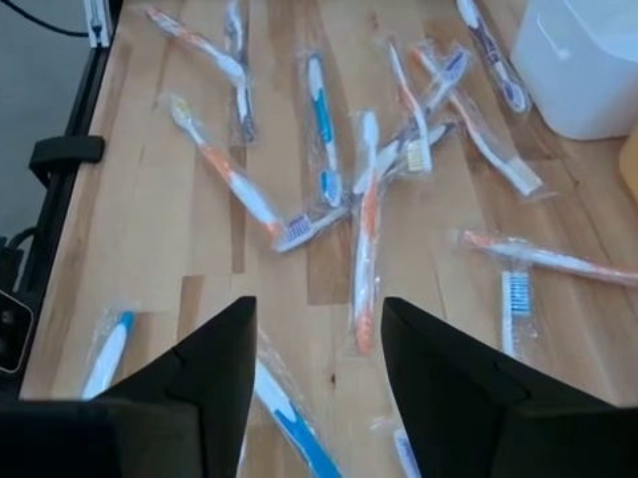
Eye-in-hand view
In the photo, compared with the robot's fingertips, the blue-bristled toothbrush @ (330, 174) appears higher.
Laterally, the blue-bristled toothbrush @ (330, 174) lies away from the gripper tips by 1.1 in to the right.
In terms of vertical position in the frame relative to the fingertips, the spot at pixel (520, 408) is further down.
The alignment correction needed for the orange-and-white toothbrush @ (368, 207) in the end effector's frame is 2.1 in to the right and 1.2 in down.
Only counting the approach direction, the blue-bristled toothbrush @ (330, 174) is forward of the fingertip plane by 8.9 in.
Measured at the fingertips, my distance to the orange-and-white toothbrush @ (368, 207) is 8.1 in.
